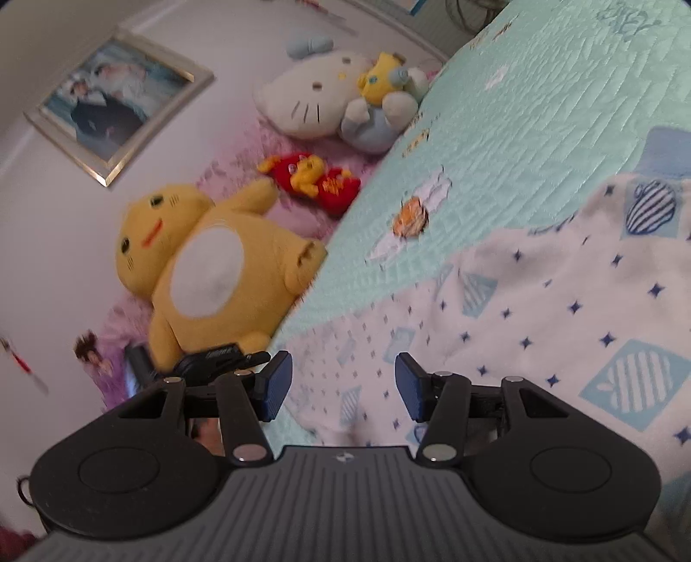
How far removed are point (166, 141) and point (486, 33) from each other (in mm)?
1316

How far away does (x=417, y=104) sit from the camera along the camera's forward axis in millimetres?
958

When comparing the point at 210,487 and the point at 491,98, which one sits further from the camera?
the point at 491,98

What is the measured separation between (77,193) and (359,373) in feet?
4.88

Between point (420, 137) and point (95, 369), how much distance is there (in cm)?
118.3

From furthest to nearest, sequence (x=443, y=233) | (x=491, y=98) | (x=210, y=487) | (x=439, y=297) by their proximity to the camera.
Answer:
(x=491, y=98) > (x=443, y=233) > (x=439, y=297) > (x=210, y=487)

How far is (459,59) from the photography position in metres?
0.83

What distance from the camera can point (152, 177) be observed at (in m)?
1.14

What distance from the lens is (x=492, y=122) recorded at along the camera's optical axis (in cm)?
27.0

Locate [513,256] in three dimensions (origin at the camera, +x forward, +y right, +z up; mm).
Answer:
(126, 72, 11)

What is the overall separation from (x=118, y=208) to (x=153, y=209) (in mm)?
513

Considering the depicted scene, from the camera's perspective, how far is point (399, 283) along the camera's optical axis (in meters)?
0.26

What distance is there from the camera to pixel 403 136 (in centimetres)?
84.4

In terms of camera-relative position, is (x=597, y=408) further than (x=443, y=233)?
No

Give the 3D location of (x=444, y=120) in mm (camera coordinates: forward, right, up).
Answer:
(481, 166, 274)

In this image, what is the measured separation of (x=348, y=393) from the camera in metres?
0.22

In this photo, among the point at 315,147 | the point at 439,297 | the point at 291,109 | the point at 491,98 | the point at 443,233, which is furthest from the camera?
the point at 315,147

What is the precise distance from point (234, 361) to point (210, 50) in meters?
1.73

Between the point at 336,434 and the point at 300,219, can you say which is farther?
the point at 300,219

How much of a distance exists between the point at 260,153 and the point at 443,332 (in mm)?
1149

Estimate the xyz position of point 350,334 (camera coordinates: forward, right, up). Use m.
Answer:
(0.287, 0.004, -0.046)

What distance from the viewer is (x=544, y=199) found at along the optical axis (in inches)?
5.48

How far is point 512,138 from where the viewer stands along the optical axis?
0.21 metres
